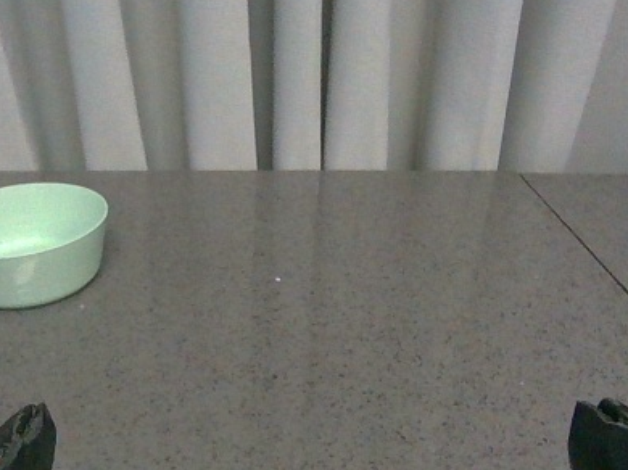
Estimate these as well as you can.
**Tell me how far the end effector's fingertips are from the green bowl seen at (45, 258).
[A] 139 millimeters [B] 318 millimeters [C] 210 millimeters**
B

